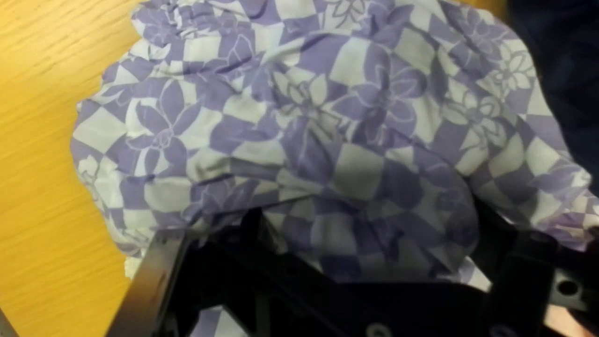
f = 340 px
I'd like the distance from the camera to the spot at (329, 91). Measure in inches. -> The depth is 4.8 inches.
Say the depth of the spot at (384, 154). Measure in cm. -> It's roughly 11.8 centimeters from the lens.
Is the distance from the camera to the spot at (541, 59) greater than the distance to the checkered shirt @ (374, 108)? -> Yep
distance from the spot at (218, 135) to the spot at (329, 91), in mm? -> About 42 millimeters.
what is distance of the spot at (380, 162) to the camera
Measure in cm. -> It's roughly 11.7 centimeters from the lens.
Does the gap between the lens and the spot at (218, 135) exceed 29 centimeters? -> Nope
